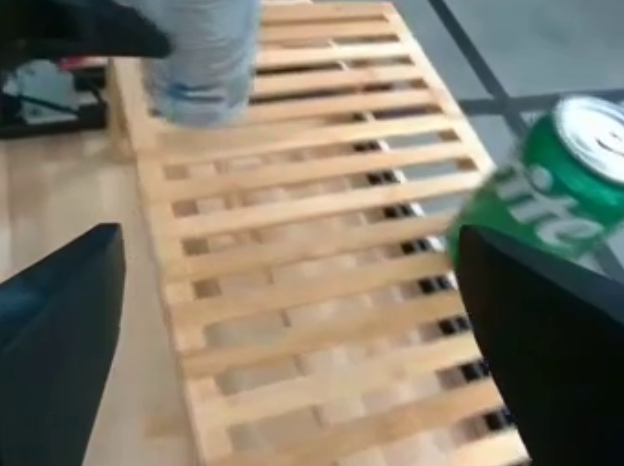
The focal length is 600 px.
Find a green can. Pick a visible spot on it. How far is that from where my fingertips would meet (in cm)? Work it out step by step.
Where the fingertips would meet: at (309, 255), depth ≈ 10.9 cm
Green can: at (560, 196), depth ≈ 28.5 cm
Ahead = object depth - fingertip depth = 28.5 - 10.9 = 17.6 cm
Right of the fingertips ≈ 13.8 cm
Down from the fingertips ≈ 0.2 cm
Straight-line distance = sqrt(ahead^2 + right^2 + down^2) = sqrt(17.6^2 + 13.8^2 + 0.2^2) = 22.4 cm
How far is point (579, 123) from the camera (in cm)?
28.8
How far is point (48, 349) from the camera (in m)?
0.073
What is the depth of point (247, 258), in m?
0.350
